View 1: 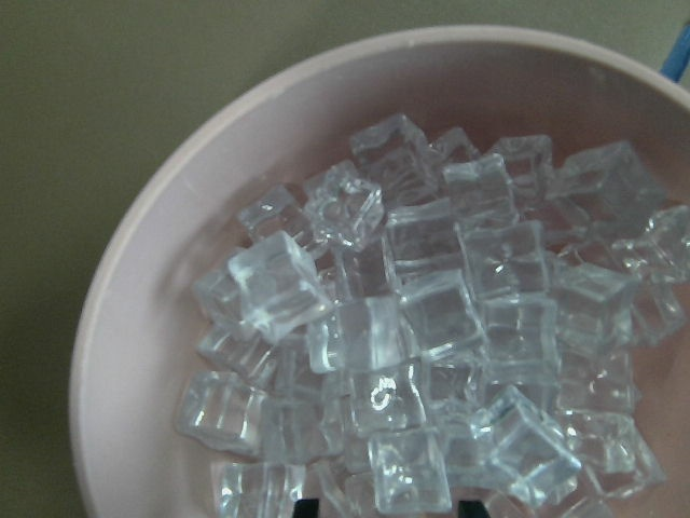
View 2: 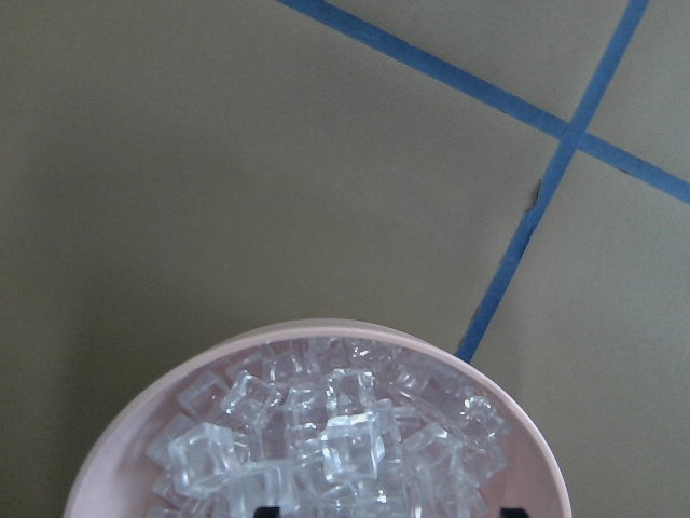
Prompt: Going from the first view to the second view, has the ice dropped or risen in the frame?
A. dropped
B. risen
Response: A

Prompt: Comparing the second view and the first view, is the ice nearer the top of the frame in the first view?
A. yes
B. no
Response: A

